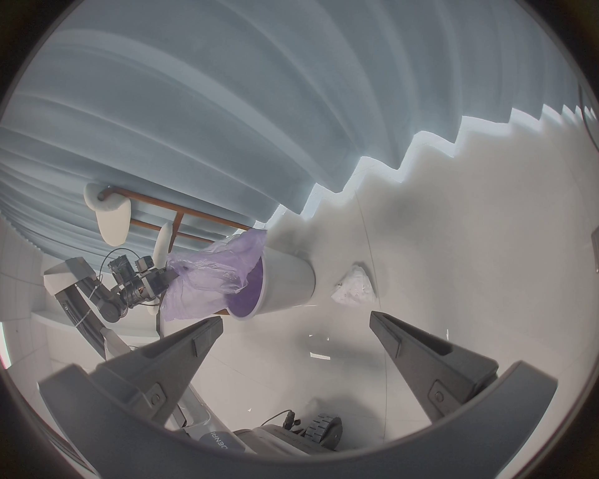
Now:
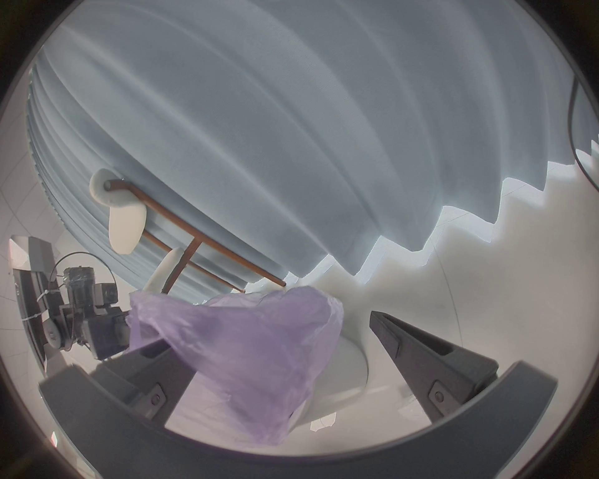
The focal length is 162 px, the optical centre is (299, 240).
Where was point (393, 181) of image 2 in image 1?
[303, 153]
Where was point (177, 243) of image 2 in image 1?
[163, 220]
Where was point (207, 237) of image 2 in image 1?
[187, 209]
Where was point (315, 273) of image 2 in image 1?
[275, 217]
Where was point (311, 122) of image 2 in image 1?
[243, 122]
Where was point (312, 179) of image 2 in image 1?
[253, 156]
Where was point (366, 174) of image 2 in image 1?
[285, 150]
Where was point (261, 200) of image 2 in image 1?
[222, 175]
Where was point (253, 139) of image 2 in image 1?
[207, 142]
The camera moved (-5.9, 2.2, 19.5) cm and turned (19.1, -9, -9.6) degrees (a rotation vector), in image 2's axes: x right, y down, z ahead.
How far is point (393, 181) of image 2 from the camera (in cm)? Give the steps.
Match in image 1: (303, 153)
Lens distortion: too large to triangulate
Depth by eye ≈ 24.5 cm
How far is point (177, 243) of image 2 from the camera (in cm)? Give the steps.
Match in image 1: (163, 220)
Lens distortion: too large to triangulate
Depth by eye ≈ 60.9 cm
